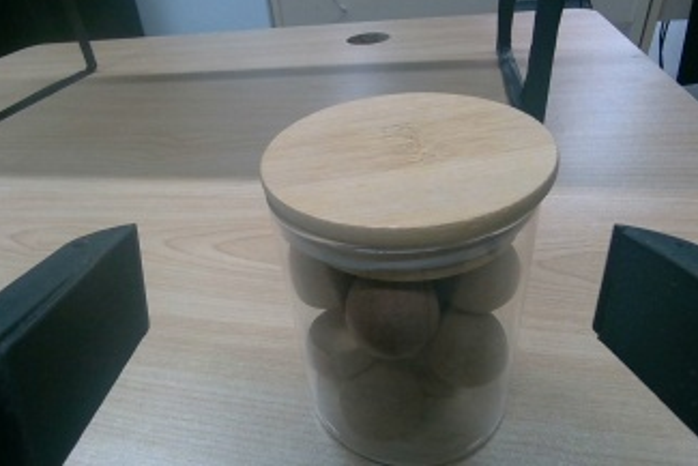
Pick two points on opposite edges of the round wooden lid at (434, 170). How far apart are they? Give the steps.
Real size: about 6.7 cm
Edge pixels: (260, 170), (555, 170)
Apparent size = 555 - 260 = 295 px
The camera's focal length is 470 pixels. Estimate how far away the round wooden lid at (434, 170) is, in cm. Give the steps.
Depth = focal length * real size / apparent size = 470 * 6.7 / 295 = 10.7 cm
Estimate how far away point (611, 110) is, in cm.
31.4
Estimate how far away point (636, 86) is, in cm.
34.5
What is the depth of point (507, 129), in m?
0.119
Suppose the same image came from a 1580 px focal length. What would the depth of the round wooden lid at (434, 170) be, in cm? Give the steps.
Depth = focal length * real size / apparent size = 1580 * 6.7 / 295 = 35.9 cm
